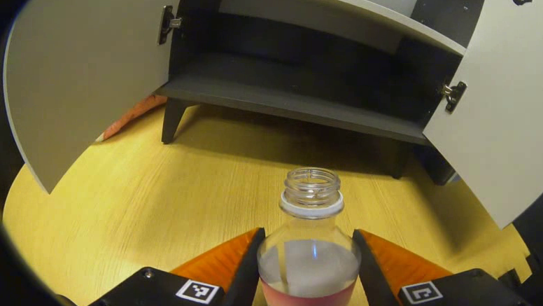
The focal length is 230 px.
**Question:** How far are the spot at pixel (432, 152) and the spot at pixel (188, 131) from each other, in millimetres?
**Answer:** approx. 508 mm

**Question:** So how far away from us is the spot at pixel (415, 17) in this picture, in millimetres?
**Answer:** approx. 388 mm

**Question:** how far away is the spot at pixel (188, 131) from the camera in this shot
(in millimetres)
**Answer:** approx. 397 mm

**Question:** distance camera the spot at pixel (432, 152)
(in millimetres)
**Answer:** approx. 397 mm

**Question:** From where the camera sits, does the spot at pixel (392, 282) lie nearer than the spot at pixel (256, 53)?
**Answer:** yes

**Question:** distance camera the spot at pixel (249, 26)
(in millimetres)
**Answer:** approx. 453 mm

